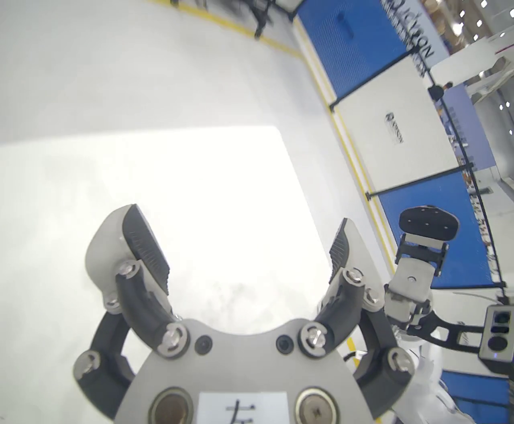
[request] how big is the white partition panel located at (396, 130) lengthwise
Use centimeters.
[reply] 147.2
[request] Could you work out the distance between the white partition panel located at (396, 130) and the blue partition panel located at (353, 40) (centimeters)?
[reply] 135.4
